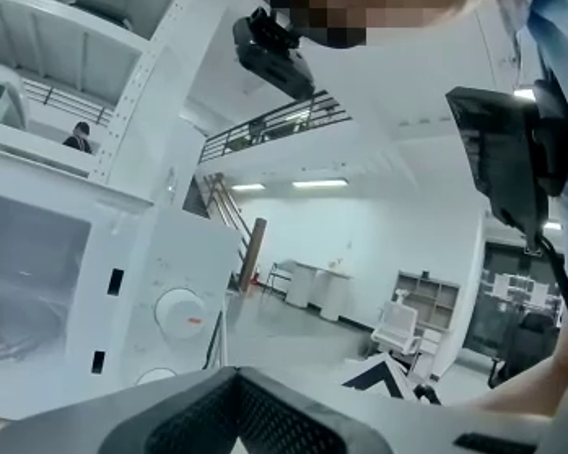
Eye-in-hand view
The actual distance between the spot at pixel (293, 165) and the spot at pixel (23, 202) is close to 15.8 ft.
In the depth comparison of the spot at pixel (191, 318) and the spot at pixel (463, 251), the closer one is the spot at pixel (191, 318).
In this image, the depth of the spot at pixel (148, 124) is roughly 3.3 ft.
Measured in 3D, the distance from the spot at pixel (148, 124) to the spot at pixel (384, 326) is 10.5 ft.
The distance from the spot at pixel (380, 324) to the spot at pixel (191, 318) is 10.8 ft.
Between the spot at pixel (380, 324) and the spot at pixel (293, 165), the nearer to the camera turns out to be the spot at pixel (380, 324).
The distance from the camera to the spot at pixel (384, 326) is 9.6 ft.
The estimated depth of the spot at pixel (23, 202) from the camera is 0.4 ft.
